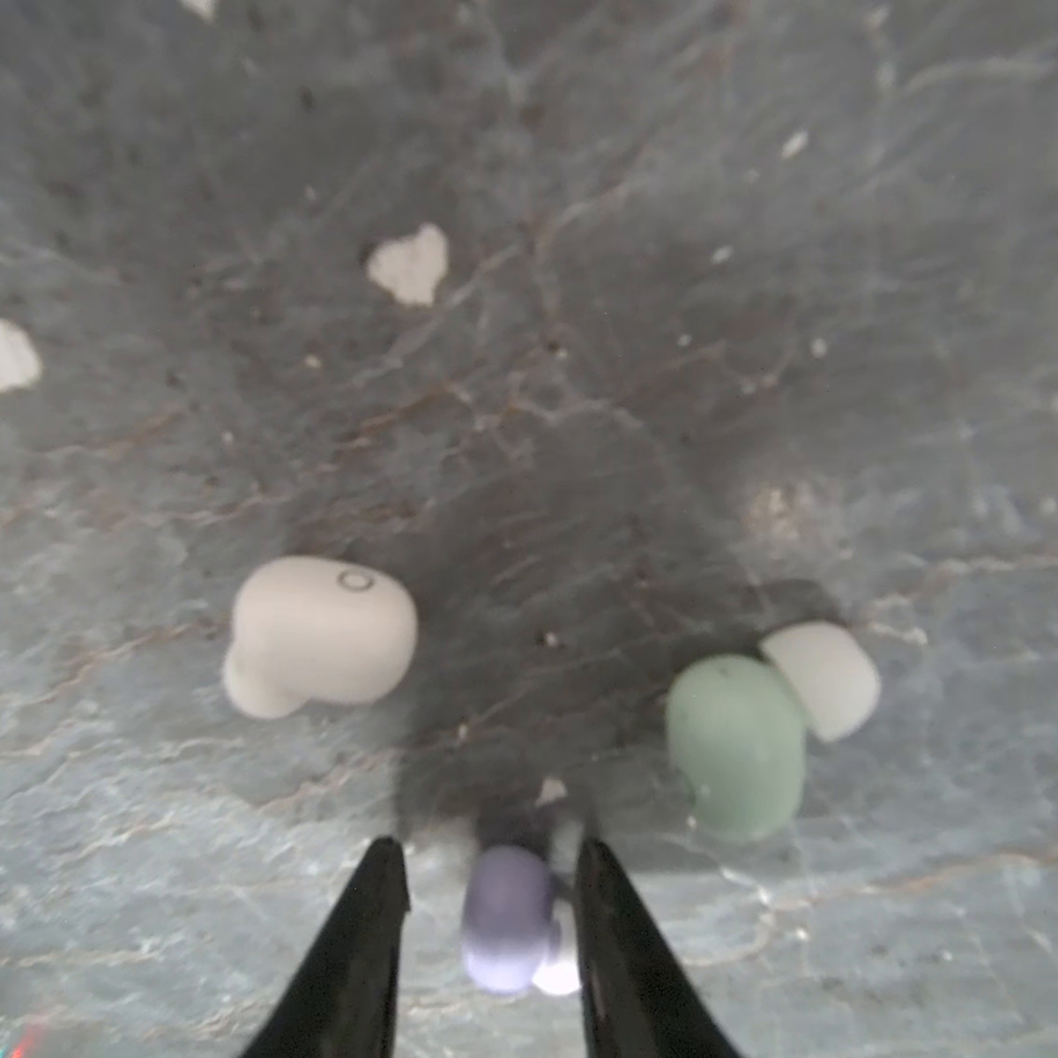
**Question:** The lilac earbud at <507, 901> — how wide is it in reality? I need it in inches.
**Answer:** 0.5 in

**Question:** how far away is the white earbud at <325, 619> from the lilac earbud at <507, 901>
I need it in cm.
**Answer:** 5.3 cm

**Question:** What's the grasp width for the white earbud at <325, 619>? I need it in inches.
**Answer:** 0.8 in

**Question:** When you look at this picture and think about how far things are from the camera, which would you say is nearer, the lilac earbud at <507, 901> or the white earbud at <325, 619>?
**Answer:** the white earbud

